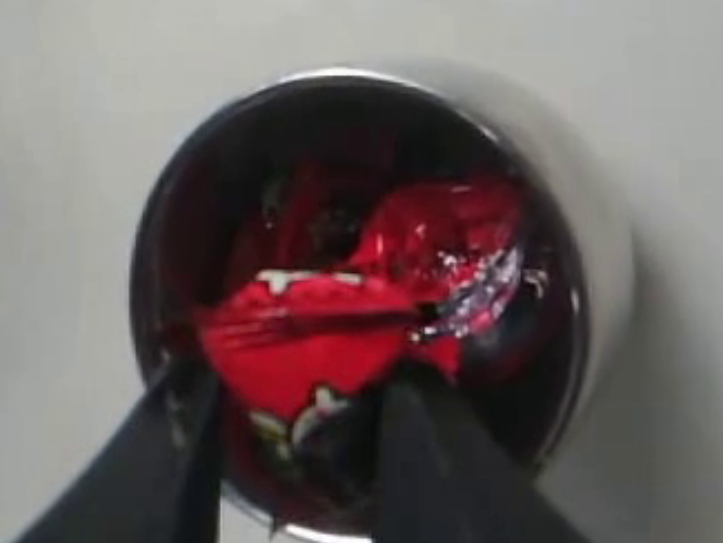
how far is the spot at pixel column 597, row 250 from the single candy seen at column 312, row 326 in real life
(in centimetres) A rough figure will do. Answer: About 5 centimetres.
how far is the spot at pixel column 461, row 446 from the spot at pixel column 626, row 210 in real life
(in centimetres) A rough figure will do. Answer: About 13 centimetres.
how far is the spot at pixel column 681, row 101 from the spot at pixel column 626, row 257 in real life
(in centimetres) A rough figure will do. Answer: About 4 centimetres.
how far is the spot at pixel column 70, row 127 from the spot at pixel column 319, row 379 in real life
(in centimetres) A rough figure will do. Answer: About 15 centimetres.
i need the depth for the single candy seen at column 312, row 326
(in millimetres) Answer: About 122 millimetres.
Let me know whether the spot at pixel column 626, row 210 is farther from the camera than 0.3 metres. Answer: No.
